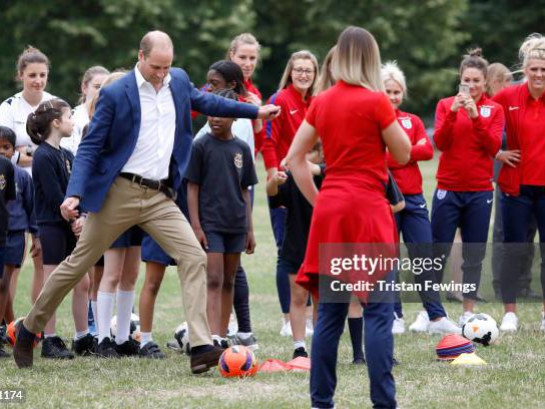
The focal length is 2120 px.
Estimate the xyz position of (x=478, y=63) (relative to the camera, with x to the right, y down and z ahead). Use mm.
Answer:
(1823, -1246, 18774)

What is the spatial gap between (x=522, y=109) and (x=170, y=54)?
18.2ft

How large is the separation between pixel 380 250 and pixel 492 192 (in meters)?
8.11

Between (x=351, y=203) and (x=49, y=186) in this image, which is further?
(x=49, y=186)

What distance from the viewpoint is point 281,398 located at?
12.6 meters

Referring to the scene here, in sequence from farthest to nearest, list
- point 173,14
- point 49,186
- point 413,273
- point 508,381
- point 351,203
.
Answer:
point 173,14, point 413,273, point 49,186, point 508,381, point 351,203

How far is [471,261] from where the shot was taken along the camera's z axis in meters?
19.5

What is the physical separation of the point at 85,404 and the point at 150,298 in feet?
12.2

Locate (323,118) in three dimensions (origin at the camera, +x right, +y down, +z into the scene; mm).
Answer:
(272, -460, 11384)

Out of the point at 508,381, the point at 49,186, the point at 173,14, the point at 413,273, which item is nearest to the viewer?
the point at 508,381

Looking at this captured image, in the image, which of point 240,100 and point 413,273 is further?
point 413,273

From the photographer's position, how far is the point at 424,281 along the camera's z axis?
1979cm

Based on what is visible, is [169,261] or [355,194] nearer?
[355,194]

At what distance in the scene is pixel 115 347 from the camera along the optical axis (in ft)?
53.8

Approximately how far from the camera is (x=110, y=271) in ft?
53.5

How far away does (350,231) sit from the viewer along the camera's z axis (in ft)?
37.0

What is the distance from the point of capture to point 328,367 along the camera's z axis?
451 inches

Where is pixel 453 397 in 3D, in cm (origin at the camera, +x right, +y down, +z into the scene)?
(108, 115, 1269)

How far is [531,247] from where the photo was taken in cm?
2139

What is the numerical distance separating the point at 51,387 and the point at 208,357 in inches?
46.7

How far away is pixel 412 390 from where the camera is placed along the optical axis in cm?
1312

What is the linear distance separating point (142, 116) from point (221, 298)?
255 cm

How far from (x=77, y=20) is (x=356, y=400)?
67668 millimetres
